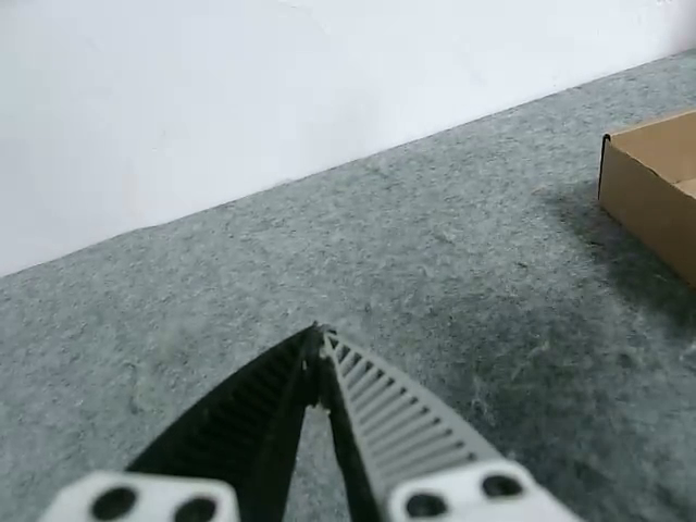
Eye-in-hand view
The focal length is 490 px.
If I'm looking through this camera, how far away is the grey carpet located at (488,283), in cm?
28.6 cm
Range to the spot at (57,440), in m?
0.269 m
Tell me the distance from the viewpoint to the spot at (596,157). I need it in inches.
14.4 in
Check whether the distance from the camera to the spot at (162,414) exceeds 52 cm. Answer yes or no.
No
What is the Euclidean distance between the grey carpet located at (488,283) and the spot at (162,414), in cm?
19.6 cm
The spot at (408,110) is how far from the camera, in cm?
44.6 cm
